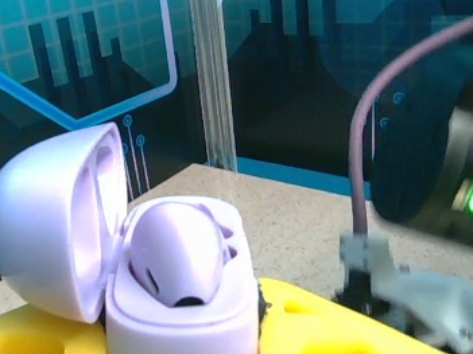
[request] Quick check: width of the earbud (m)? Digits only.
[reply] 0.012
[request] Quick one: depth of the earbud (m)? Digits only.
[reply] 0.065
